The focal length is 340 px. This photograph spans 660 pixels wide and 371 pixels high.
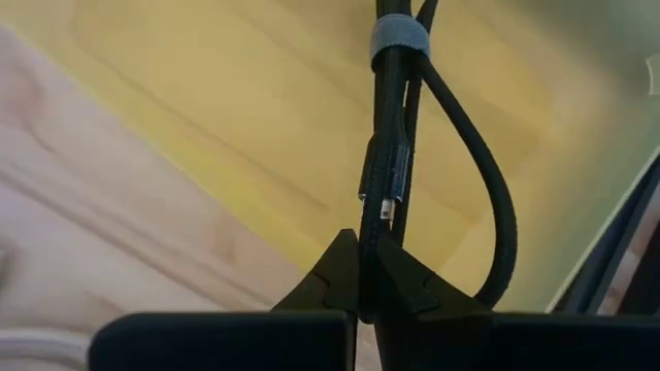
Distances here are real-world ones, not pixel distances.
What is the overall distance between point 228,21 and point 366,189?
13.4cm

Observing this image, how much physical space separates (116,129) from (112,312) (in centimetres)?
9.2

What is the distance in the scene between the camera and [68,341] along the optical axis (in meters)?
0.16

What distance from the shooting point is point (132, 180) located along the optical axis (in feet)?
0.55

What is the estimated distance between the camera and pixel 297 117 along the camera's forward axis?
183 mm

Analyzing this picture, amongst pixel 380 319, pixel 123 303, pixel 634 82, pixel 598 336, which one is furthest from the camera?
pixel 634 82

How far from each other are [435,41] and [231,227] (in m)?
0.16

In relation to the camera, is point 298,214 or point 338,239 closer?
point 338,239

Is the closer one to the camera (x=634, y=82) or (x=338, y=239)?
(x=338, y=239)

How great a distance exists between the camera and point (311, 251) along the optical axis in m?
0.18

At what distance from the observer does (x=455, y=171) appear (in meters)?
0.20

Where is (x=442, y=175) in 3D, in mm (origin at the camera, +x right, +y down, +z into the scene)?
(65, -7, 193)

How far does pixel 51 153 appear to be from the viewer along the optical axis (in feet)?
0.53

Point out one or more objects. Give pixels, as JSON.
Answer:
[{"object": "bundled black USB cable", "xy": [393, 155]}]

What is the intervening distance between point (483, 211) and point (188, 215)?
166mm

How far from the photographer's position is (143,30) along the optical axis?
0.561ft

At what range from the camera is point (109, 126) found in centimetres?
16.7

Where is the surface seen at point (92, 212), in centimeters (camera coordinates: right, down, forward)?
(-11.8, 1.2, 16.4)
